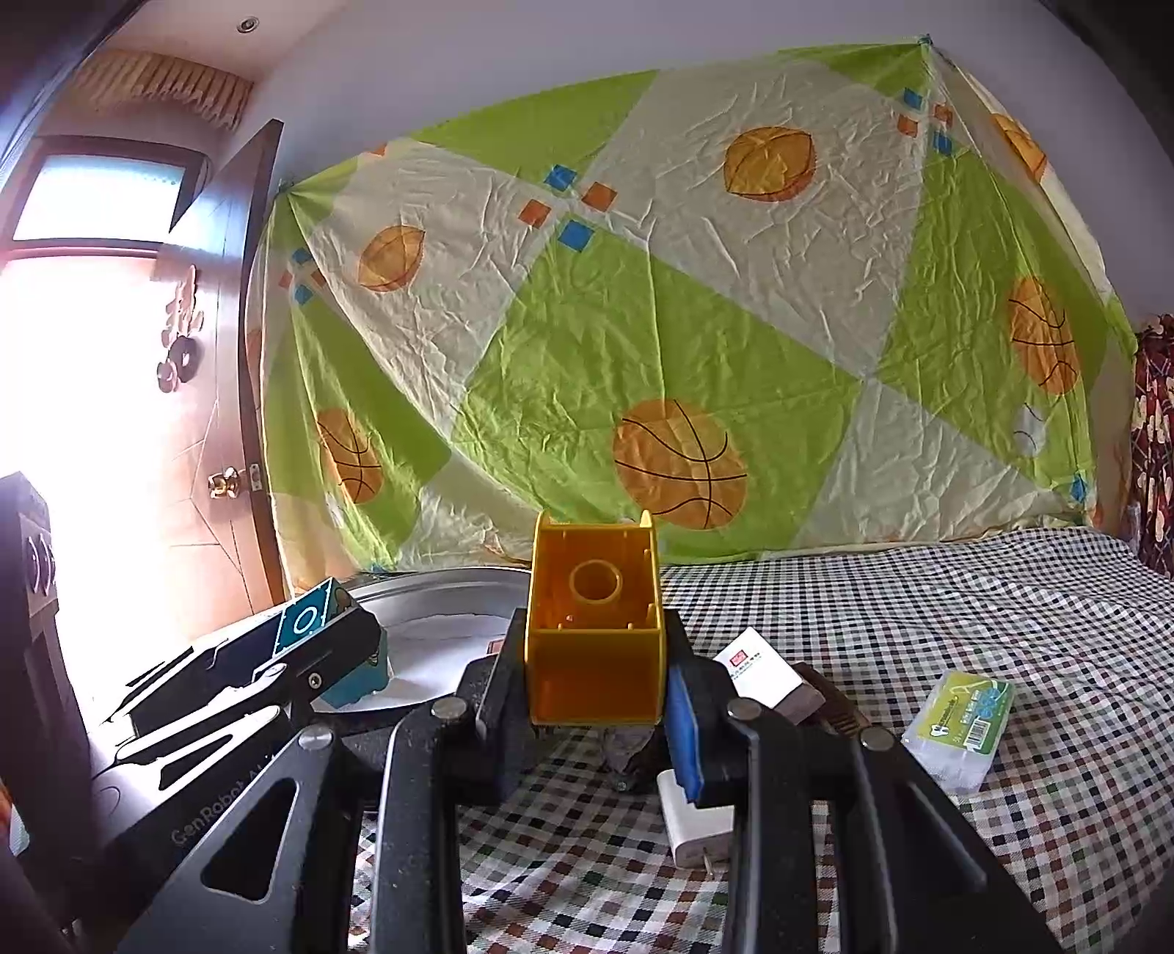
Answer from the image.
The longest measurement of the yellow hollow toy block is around 0.051 meters.
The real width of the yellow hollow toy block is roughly 0.031 meters.
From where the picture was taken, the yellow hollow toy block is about 0.095 meters away.
